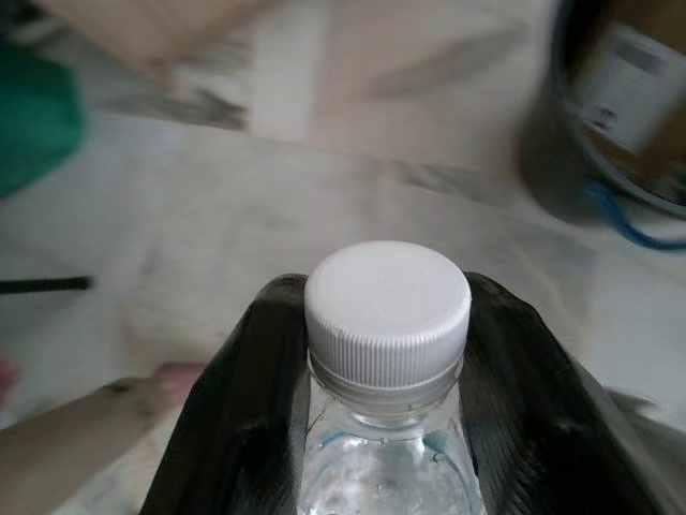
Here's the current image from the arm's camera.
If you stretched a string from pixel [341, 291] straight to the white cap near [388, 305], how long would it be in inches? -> Best guess: 0.3 inches.
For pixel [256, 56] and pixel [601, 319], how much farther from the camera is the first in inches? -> 7.3 inches more distance.
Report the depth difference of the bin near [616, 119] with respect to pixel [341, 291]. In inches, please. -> By about 16.8 inches.
